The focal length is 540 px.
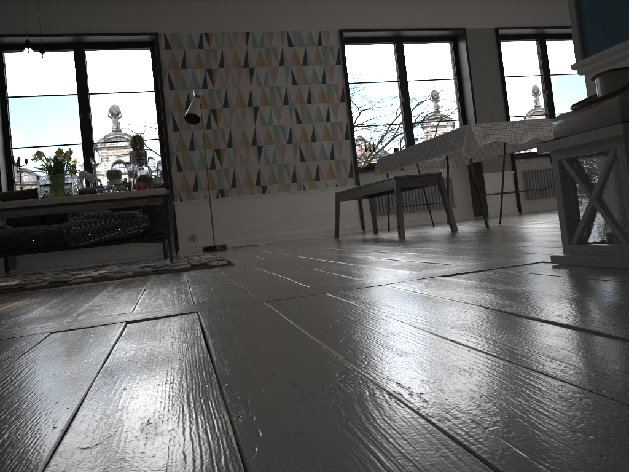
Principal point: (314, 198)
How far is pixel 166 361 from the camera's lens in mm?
806

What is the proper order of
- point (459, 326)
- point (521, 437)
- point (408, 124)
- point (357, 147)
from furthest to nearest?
1. point (357, 147)
2. point (408, 124)
3. point (459, 326)
4. point (521, 437)

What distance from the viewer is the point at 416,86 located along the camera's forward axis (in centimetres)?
4148

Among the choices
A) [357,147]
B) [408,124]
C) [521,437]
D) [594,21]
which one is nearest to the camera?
[521,437]

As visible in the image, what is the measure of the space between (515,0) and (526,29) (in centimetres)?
44

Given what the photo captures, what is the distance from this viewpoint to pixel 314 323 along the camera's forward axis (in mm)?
981

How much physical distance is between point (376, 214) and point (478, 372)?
6666 millimetres

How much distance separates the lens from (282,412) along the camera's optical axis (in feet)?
1.74

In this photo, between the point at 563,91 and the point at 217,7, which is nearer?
the point at 217,7

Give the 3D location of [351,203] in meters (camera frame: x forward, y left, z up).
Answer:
(6.92, -0.47, -0.05)

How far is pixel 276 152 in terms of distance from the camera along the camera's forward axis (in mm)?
6729

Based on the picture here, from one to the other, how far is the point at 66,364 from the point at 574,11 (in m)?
1.74

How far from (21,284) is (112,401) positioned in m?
2.66

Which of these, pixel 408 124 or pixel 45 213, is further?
pixel 408 124

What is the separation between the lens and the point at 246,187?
6.61m

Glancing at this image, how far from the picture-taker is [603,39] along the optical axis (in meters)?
1.65

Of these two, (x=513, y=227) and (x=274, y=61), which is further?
(x=274, y=61)

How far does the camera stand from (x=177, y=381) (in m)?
0.68

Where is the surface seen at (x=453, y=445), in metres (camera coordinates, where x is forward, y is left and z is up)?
(0.41, -0.10, -0.19)

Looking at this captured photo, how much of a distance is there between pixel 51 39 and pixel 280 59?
265 cm

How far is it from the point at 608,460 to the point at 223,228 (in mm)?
6270

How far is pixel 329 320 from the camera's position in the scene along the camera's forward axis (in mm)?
993

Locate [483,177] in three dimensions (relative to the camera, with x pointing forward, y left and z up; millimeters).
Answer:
(7390, -2301, 293)
